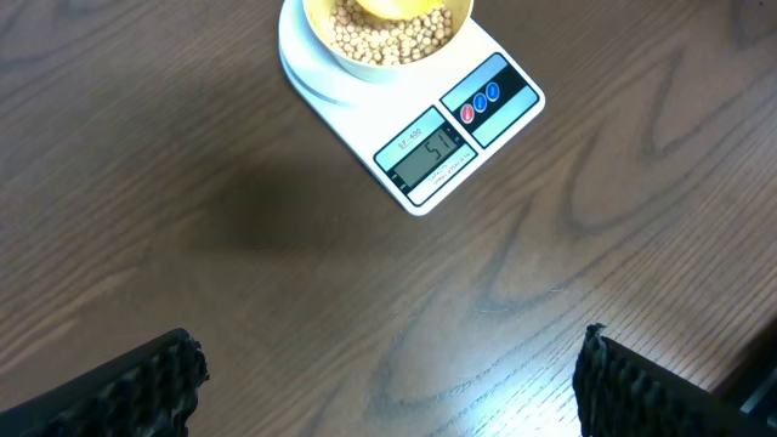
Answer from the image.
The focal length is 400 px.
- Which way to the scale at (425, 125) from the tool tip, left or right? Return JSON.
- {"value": "right"}
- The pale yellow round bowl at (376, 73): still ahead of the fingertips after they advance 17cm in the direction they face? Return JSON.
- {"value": true}
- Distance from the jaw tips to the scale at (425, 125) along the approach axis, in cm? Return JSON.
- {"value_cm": 24.9}
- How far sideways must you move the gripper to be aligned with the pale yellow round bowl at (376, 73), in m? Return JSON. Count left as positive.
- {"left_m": 0.011}
